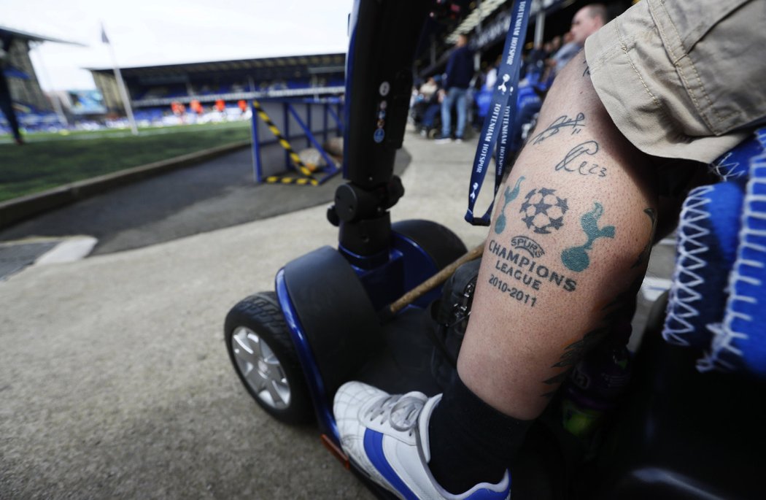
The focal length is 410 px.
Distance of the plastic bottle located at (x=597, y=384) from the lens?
495 mm.
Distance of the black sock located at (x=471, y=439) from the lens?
422 mm.
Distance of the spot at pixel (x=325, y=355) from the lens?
623 mm.
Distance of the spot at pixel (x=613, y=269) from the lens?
352 mm.
